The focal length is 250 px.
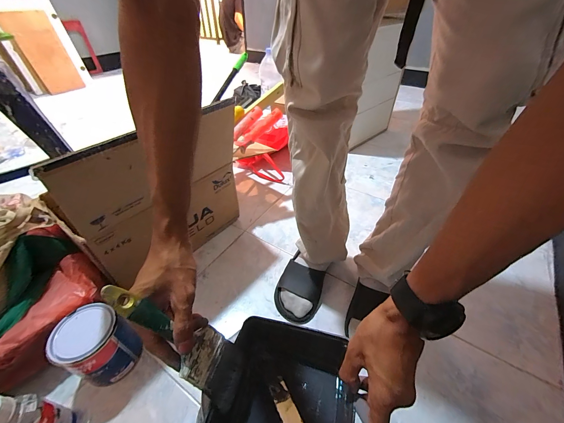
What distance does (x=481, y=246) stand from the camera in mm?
205

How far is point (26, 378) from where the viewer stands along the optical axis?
48.7cm

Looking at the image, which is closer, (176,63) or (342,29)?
(176,63)

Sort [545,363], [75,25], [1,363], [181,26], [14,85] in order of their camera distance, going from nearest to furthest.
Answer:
[181,26]
[1,363]
[545,363]
[14,85]
[75,25]

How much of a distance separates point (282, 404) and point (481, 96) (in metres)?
0.44

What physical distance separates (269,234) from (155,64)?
1.922 feet

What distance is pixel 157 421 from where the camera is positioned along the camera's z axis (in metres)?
0.46

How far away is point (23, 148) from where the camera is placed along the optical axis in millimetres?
1141

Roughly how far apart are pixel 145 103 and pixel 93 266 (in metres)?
0.46

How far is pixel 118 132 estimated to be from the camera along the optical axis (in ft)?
6.88

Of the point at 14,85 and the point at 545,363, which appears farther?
the point at 14,85

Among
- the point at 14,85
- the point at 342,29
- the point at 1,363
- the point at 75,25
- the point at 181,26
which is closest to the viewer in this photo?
the point at 181,26

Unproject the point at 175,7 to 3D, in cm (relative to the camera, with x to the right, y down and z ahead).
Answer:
(-10.2, -19.5, 24.3)

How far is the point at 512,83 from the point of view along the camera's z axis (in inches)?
11.08

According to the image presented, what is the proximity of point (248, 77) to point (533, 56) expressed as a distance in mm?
2150

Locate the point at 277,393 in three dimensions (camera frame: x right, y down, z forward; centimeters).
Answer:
(-0.6, 25.0, 34.9)

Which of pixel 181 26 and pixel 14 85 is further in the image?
pixel 14 85

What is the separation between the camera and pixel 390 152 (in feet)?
4.06

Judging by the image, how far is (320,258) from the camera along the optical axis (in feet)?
1.96

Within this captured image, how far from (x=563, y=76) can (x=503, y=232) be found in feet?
0.37

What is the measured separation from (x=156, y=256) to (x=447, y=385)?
1.883 ft

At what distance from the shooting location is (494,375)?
0.50 meters

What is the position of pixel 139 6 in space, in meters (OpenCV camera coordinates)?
(-0.132, -0.190, 0.237)
